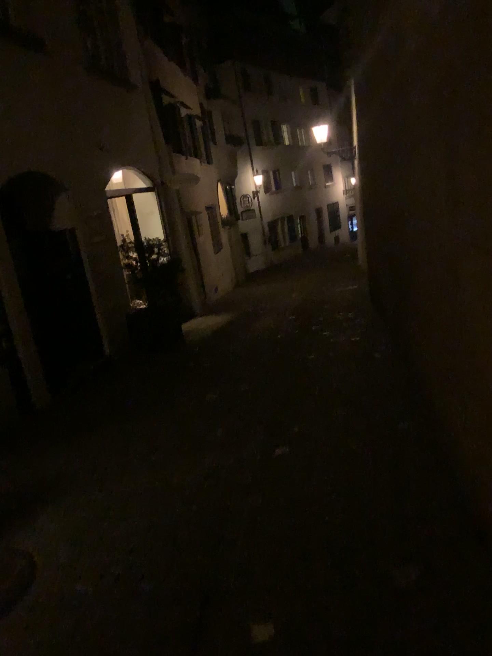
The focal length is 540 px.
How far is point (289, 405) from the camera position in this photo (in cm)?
453

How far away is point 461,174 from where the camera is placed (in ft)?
6.93

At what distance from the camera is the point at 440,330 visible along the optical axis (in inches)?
109

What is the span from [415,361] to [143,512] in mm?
2393

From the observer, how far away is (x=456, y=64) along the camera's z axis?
1.96 m

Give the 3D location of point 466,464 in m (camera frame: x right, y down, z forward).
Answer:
(1.02, 0.66, 2.50)

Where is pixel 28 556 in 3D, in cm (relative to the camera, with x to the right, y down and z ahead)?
(-111, 121, 280)

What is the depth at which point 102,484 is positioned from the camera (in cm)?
348

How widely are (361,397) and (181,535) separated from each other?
209cm

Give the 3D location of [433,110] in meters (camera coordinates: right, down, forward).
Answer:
(0.85, -0.95, 2.45)

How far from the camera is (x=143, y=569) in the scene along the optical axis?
2.56m

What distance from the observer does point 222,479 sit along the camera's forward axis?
3.36m

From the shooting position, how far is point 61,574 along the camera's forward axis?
8.55 feet

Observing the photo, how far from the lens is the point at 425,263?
9.64 feet
